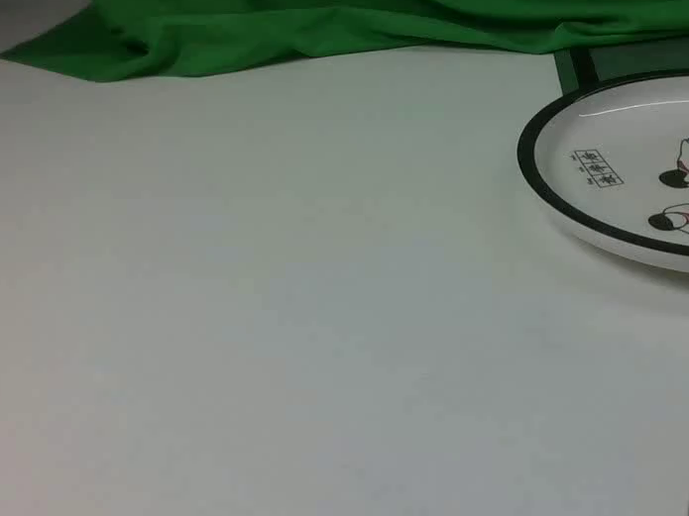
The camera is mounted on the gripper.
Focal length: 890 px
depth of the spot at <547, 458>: 30 centimetres
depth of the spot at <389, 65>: 59 centimetres
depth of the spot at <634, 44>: 57 centimetres
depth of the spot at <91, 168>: 51 centimetres
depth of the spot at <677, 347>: 33 centimetres
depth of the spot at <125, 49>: 64 centimetres
